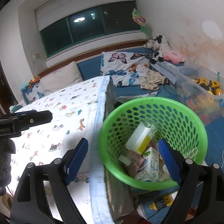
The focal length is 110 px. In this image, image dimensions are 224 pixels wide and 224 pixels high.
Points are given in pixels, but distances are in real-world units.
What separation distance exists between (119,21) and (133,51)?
103.7cm

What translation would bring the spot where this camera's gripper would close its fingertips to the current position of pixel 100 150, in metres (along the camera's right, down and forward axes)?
(-0.041, 0.047, 0.091)

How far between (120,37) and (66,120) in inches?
74.58

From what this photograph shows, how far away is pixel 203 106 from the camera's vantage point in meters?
0.43

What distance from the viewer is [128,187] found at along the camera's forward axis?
0.31 m

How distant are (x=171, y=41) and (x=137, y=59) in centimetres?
49.1

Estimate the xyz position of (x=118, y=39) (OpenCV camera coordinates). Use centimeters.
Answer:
(9.1, -133.2, 163.3)

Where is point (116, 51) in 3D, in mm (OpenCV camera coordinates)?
(46, -811, 1266)

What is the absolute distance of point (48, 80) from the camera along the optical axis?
46.87 inches

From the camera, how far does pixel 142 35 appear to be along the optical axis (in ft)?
5.17

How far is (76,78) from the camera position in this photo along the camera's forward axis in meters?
1.23

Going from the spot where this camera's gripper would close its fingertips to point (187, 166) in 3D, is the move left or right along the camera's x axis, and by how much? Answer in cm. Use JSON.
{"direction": "right", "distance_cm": 4.4}

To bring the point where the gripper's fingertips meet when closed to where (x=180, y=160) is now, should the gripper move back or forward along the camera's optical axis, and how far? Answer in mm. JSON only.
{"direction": "back", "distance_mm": 59}

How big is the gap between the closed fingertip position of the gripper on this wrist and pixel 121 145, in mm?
235

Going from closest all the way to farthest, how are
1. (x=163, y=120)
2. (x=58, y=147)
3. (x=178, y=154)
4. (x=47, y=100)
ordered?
(x=178, y=154), (x=58, y=147), (x=163, y=120), (x=47, y=100)

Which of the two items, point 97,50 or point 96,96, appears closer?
point 96,96

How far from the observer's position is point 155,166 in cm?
26.2

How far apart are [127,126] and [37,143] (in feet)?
1.12

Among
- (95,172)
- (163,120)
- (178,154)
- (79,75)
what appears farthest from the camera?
(79,75)

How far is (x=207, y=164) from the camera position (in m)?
0.31

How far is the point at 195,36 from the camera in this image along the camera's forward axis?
497 millimetres

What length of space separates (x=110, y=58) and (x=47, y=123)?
1.03 meters

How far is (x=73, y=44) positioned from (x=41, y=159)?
2188mm

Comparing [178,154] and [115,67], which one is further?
[115,67]

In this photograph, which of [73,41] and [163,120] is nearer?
[163,120]

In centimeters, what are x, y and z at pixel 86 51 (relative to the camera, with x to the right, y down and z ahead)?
(-50.3, -111.8, 171.3)

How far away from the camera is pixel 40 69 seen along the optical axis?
62.81 inches
